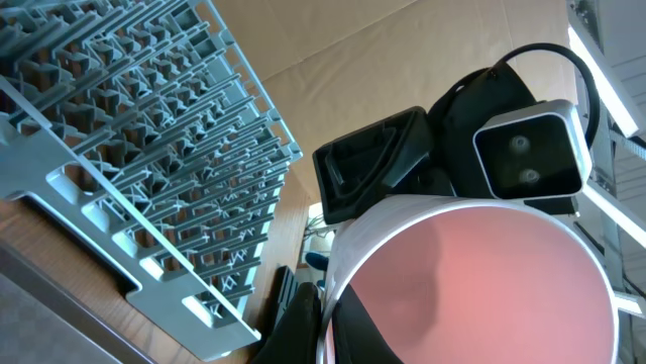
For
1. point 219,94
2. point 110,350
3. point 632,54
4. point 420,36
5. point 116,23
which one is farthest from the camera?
point 632,54

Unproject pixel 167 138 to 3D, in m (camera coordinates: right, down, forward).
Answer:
(-0.219, -0.062, 0.453)

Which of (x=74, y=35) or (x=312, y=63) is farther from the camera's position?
(x=312, y=63)

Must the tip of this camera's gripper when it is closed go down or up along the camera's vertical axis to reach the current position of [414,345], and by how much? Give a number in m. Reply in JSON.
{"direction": "down", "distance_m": 0.028}

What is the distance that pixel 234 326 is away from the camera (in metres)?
0.415

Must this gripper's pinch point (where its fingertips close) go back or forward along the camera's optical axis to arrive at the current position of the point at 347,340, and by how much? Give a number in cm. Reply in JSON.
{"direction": "back", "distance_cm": 3.3}

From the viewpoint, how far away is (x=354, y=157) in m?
0.183

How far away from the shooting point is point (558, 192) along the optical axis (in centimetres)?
15.8

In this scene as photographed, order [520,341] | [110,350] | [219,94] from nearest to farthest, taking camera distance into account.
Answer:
[520,341] → [110,350] → [219,94]

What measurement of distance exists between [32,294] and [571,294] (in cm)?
40.6

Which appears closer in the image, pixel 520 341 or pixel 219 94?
pixel 520 341

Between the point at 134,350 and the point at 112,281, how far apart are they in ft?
0.265

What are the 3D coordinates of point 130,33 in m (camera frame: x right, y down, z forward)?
(-0.305, -0.233, 0.509)

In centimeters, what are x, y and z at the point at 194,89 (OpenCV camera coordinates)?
(-25.2, -17.9, 63.0)

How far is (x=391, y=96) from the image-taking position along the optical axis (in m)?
0.856

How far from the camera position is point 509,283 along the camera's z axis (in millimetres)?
102

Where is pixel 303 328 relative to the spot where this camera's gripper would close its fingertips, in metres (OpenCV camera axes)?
(-0.003, -0.004, -0.029)

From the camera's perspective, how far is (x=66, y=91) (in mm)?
305

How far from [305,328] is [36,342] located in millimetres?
360

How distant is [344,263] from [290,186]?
862mm

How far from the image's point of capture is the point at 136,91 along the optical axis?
48.4 cm

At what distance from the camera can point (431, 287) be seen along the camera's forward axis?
0.131 metres

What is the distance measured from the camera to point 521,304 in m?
0.100

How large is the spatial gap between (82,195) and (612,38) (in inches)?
155.07

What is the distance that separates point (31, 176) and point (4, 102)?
0.209 ft

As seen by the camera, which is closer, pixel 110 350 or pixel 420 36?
pixel 110 350

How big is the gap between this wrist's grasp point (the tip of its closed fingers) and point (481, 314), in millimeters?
59
